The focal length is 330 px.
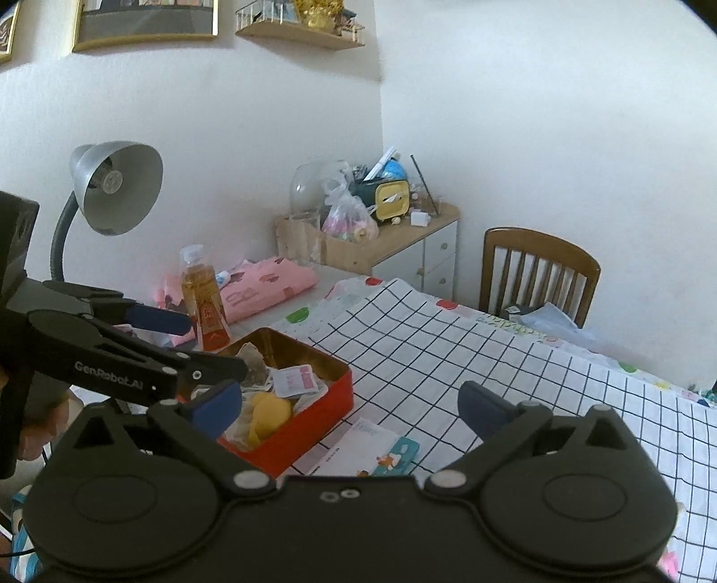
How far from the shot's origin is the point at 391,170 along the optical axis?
1183 mm

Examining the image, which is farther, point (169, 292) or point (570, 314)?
point (570, 314)

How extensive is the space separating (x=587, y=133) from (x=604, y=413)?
45.26 inches

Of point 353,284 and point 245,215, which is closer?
point 353,284

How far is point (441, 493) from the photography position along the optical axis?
0.053 metres

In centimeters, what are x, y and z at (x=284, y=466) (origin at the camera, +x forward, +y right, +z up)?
(34.7, -7.6, -18.3)

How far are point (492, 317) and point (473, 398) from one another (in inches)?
21.48

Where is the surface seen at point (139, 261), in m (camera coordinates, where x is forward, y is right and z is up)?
(0.687, -0.509, 0.108)

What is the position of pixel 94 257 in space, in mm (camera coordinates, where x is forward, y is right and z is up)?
(590, -583, 111)

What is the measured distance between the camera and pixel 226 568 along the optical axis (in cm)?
3.4

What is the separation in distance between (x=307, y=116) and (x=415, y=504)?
1.115 m

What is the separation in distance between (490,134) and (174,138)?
1006 millimetres

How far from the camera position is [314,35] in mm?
749

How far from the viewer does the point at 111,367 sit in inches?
4.60

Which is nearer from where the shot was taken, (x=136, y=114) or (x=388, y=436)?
(x=388, y=436)

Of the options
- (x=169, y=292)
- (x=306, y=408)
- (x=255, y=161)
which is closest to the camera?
(x=306, y=408)

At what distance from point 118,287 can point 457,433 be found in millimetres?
767

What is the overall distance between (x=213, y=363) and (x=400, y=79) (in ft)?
4.386

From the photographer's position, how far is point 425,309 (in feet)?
2.108

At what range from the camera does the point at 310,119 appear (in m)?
0.958

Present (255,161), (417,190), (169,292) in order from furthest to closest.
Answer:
1. (417,190)
2. (255,161)
3. (169,292)

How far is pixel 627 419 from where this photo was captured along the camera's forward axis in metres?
0.338

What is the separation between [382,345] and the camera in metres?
0.555
